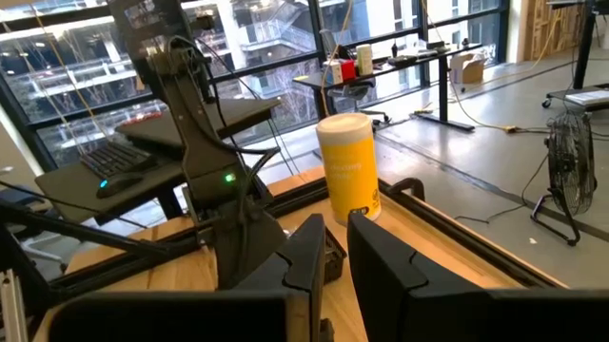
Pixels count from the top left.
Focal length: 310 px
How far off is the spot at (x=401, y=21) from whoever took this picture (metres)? 3.94 m
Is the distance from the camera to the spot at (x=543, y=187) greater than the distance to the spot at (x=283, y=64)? no
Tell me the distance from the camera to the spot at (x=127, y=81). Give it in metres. 3.18 m
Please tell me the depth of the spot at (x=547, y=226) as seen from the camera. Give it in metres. 1.68 m
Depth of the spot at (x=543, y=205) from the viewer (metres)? 1.83 m
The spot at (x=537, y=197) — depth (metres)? 1.92 m
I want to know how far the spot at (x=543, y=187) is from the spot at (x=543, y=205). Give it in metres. 0.22 m
